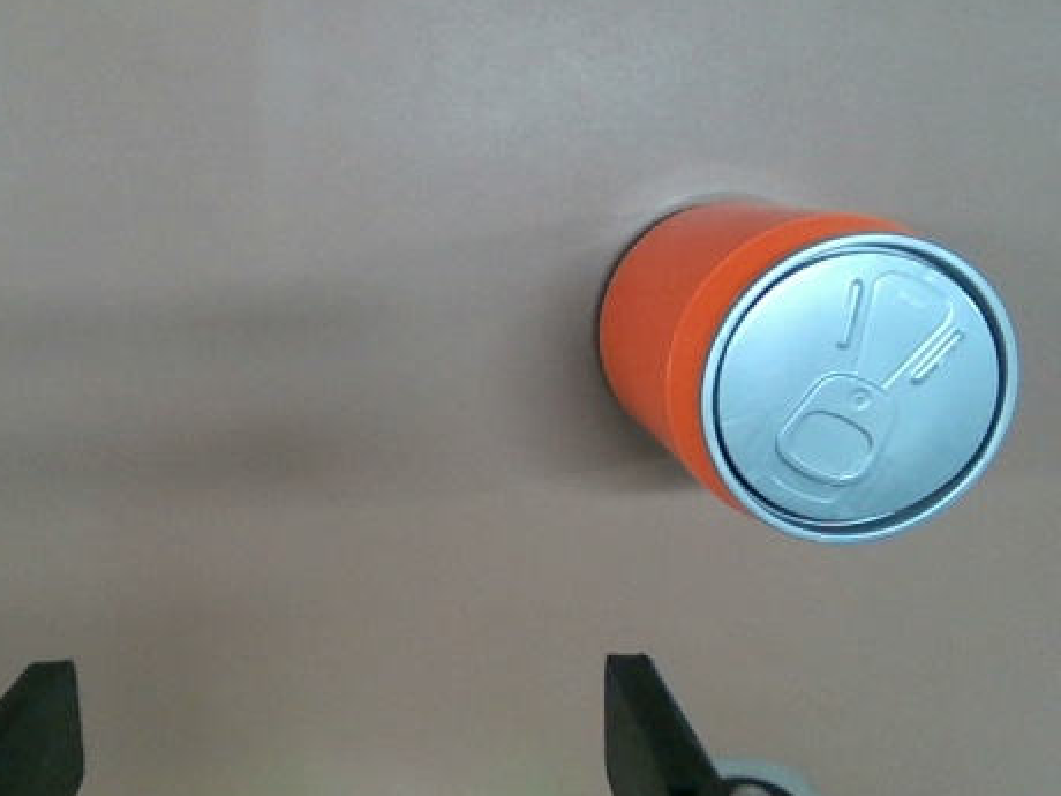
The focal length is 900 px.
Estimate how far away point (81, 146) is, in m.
0.630
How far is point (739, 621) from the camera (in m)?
0.702
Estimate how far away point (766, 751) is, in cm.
72.4
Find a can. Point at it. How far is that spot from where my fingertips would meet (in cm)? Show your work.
Where the fingertips would meet: pixel (343, 670), depth ≈ 16.4 cm
Can: pixel (819, 358), depth ≈ 45.8 cm
Forward = object depth - fingertip depth = 45.8 - 16.4 = 29.4 cm
Right of the fingertips ≈ 22.6 cm
Down from the fingertips ≈ -5.3 cm
Distance = √(forward² + right² + down²) = √(29.4² + 22.6² + (-5.3)²) = 37.5 cm
